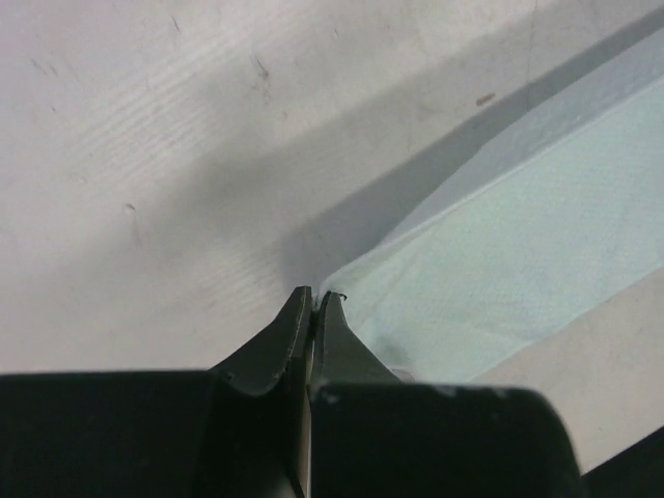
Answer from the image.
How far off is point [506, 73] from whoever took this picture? 9.0 inches
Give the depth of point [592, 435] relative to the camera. 13.7 inches
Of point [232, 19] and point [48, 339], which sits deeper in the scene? point [48, 339]
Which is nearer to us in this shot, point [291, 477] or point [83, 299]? point [291, 477]
